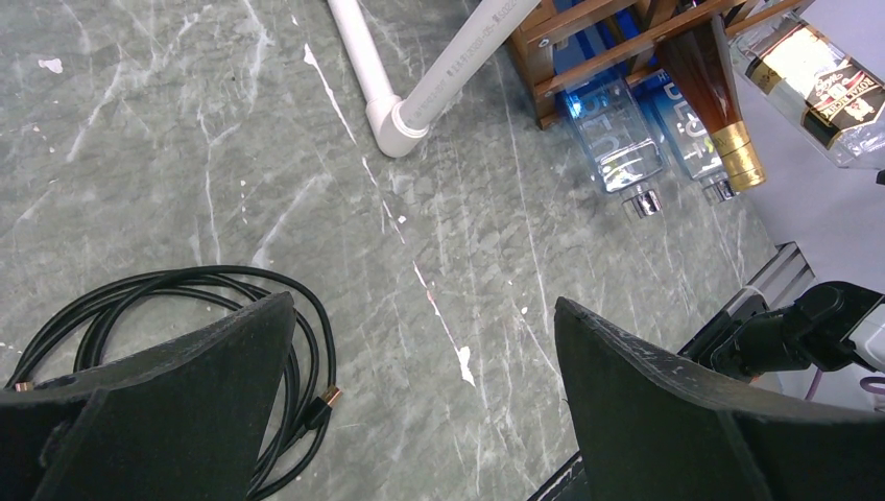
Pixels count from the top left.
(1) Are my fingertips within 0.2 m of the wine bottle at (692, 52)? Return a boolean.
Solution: false
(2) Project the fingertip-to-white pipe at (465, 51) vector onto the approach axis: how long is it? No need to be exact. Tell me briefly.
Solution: 0.20 m forward.
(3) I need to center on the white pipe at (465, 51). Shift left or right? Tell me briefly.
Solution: The white pipe at (465, 51)? right.
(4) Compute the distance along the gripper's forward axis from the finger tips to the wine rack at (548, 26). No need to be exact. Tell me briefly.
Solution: About 0.22 m, forward only.
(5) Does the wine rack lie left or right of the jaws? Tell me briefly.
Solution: Right, as far as I can tell.
